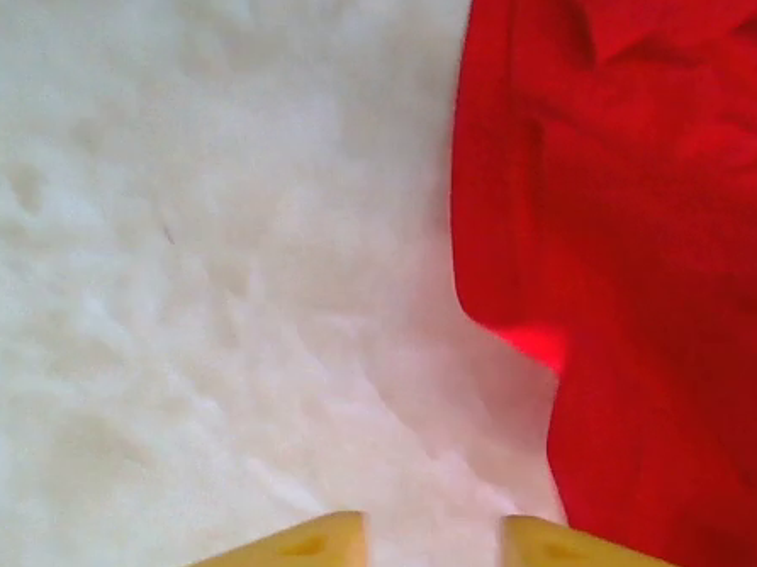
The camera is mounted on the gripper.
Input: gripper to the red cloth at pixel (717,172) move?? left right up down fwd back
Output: Right by 9.8 centimeters, up by 1.2 centimeters, forward by 15.8 centimeters
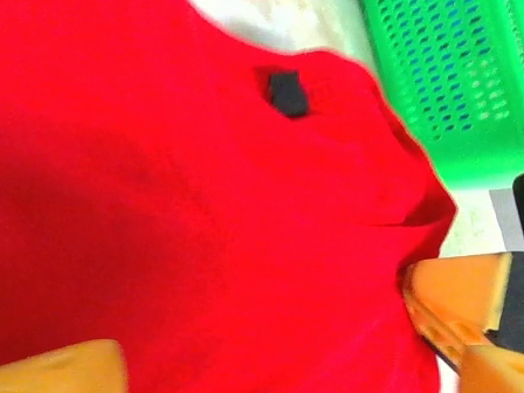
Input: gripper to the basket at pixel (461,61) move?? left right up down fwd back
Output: Right by 11.4 centimeters, up by 2.1 centimeters, forward by 24.6 centimeters
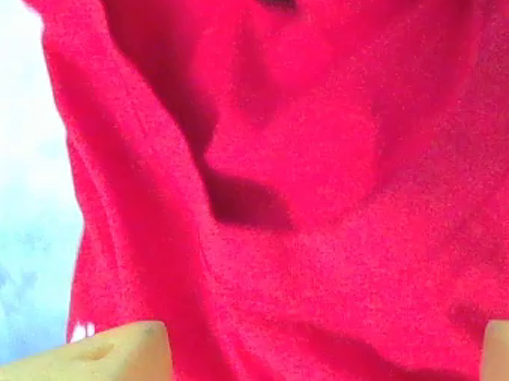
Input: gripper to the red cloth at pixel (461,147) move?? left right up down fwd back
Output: Right by 3.6 centimeters, up by 0.1 centimeters, forward by 6.7 centimeters
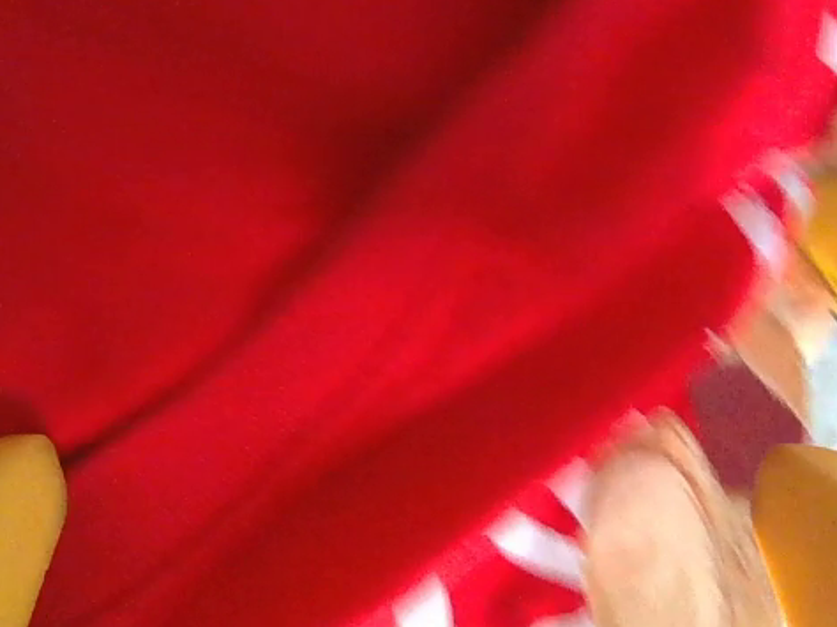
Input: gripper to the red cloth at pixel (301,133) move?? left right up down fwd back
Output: Left by 1.7 centimeters, up by 3.6 centimeters, forward by 3.7 centimeters
